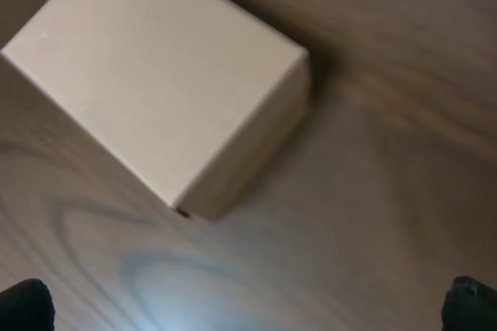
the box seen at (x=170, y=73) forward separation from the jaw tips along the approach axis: 20.6 centimetres
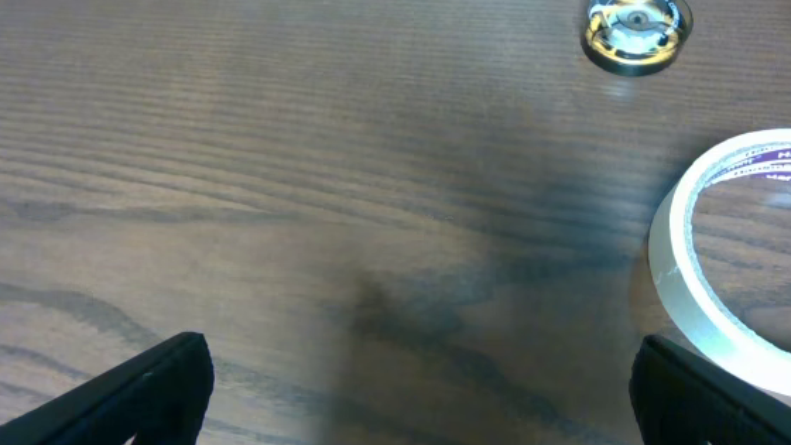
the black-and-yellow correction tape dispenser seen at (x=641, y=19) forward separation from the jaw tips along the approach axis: 15.7 centimetres
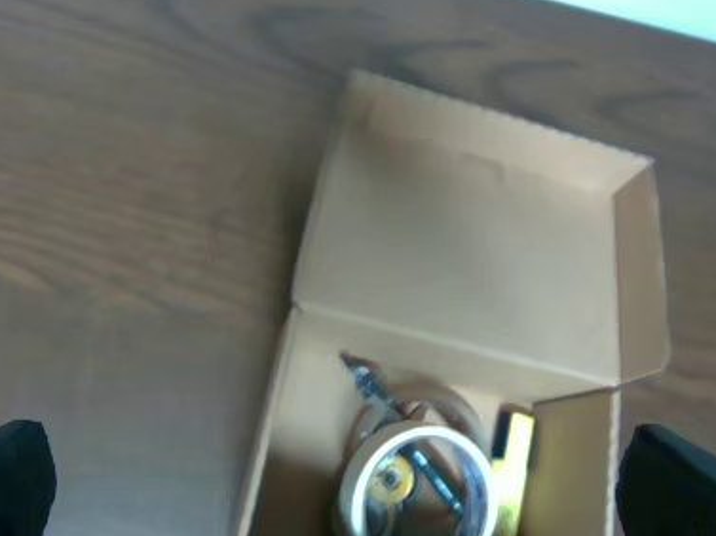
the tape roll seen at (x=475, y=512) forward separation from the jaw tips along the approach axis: 19.0 centimetres
